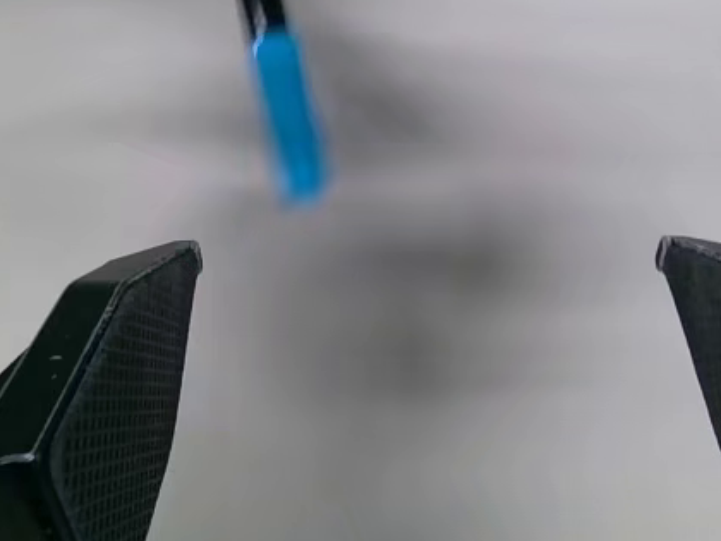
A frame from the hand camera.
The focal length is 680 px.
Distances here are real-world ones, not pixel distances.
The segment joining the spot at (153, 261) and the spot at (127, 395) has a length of 1.9 centimetres.
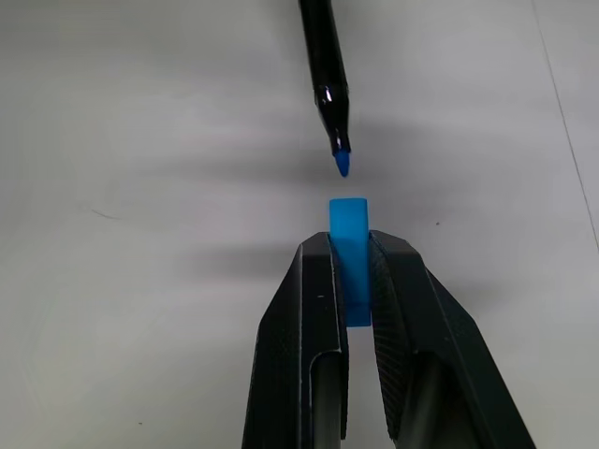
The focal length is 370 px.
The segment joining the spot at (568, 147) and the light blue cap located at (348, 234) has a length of 26.5 centimetres.
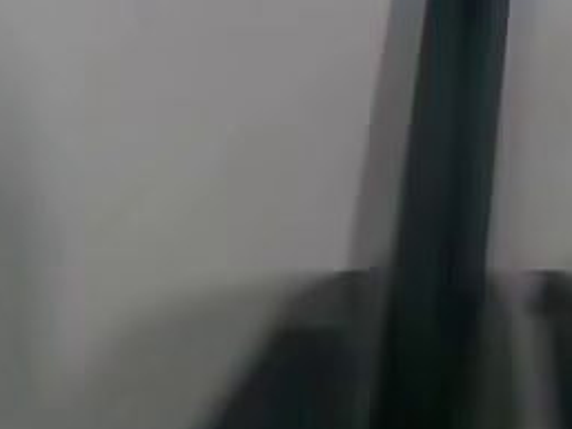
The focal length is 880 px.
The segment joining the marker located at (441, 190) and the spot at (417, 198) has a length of 0.3 centimetres.
